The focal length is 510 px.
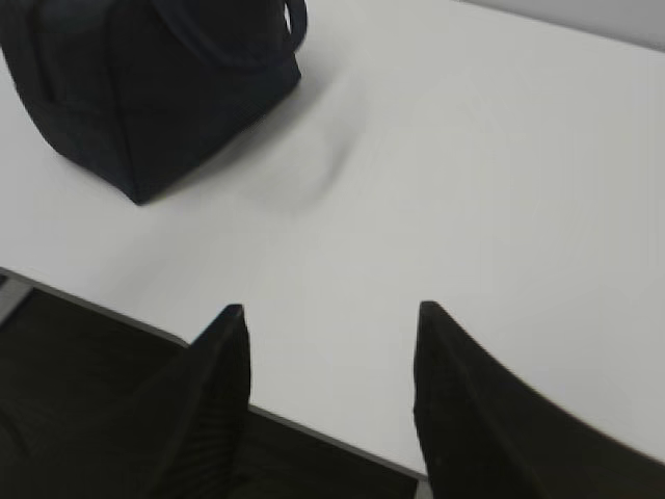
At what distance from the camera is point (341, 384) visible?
0.369 metres

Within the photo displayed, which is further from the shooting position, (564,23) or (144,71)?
(564,23)

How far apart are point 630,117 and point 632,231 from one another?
0.167 m

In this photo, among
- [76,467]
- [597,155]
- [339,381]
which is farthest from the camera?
[597,155]

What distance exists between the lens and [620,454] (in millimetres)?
65

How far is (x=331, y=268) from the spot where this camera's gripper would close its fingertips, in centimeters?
30.7

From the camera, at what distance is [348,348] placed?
0.386 metres

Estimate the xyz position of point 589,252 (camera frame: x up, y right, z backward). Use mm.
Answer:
(-19, 226, -456)

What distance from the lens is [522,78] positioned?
0.600 m

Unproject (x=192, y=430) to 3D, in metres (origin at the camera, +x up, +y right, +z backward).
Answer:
(-0.029, -0.020, -0.074)

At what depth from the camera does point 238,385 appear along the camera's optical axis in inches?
4.06

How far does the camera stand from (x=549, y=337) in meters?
0.403

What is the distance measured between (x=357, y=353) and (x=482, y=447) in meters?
0.316

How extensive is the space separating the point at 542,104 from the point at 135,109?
1.407 ft

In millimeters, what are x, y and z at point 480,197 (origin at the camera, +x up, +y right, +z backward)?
(32, 139, -487)

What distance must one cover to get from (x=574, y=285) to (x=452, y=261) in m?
0.103

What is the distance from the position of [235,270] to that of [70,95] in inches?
7.11

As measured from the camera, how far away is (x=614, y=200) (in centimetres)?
49.5

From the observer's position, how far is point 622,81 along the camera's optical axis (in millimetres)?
609

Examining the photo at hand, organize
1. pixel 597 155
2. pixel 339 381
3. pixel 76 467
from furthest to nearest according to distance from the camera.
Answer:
1. pixel 597 155
2. pixel 339 381
3. pixel 76 467

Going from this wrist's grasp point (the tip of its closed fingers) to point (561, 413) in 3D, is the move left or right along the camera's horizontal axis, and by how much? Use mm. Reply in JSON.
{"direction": "right", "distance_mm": 35}

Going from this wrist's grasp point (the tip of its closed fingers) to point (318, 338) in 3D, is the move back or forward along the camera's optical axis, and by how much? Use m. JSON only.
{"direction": "forward", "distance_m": 0.269}

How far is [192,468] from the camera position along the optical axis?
7.4 centimetres

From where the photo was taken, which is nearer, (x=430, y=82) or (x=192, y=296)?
(x=192, y=296)

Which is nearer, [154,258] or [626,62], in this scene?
[154,258]

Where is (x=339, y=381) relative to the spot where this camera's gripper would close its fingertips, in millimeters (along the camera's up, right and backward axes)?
(-84, 4, -250)

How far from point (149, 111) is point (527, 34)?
493mm
